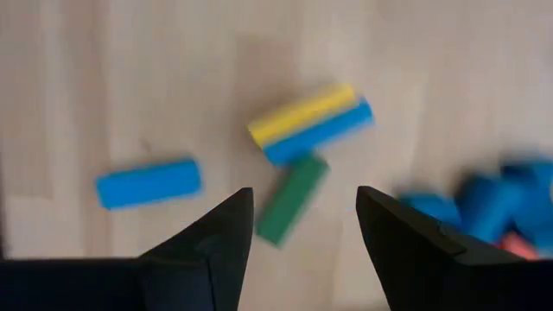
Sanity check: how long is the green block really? Somewhere around 74mm.
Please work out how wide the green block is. Close to 25mm.
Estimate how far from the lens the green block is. Depth: 205mm.
